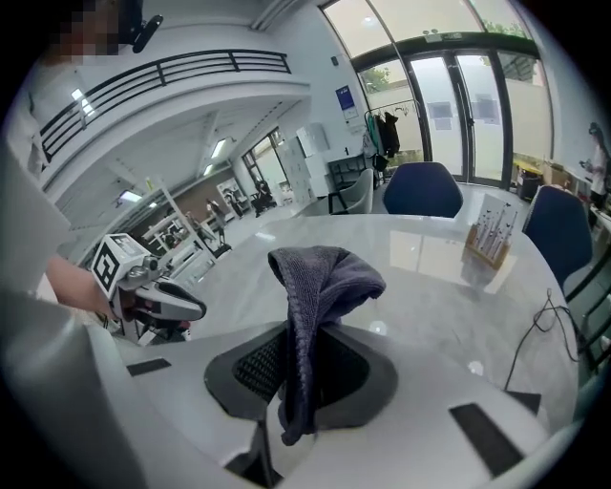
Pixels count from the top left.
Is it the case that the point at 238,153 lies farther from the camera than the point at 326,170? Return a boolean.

true

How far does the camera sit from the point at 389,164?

9 ft

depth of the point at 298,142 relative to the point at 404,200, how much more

7 ft

